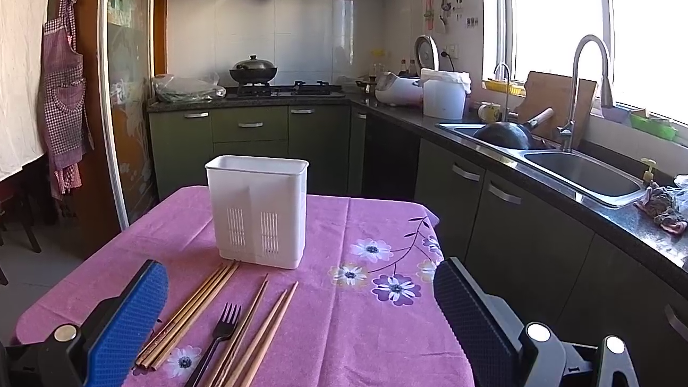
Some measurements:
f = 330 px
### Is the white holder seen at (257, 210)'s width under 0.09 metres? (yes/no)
No.

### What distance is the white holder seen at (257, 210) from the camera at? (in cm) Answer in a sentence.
Relative to the camera, the white holder seen at (257, 210) sits at a depth of 46.0 centimetres.

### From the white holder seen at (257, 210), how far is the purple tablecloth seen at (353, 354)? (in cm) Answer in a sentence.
As the crow flies, the white holder seen at (257, 210) to the purple tablecloth seen at (353, 354) is 23.5 centimetres.

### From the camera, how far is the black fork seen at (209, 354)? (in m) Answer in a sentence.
The black fork seen at (209, 354) sits 0.320 metres from the camera.

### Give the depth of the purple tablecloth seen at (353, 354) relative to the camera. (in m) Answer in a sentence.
The purple tablecloth seen at (353, 354) sits 0.325 metres from the camera.

